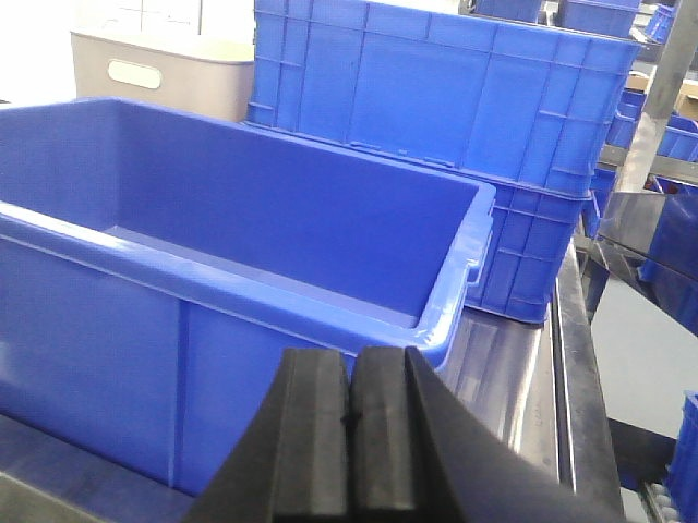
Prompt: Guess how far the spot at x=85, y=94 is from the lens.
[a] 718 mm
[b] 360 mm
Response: [a] 718 mm

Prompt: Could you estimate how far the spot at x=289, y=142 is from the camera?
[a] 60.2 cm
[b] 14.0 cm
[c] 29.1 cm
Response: [a] 60.2 cm

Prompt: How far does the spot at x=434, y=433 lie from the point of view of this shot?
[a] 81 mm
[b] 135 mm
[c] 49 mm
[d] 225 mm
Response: [a] 81 mm

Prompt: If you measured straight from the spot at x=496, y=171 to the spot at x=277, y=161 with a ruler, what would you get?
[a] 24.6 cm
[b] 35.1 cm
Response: [a] 24.6 cm

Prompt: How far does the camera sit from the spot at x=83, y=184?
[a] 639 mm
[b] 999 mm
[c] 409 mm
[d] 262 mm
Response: [a] 639 mm

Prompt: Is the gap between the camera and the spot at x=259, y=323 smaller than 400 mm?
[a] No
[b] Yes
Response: [b] Yes

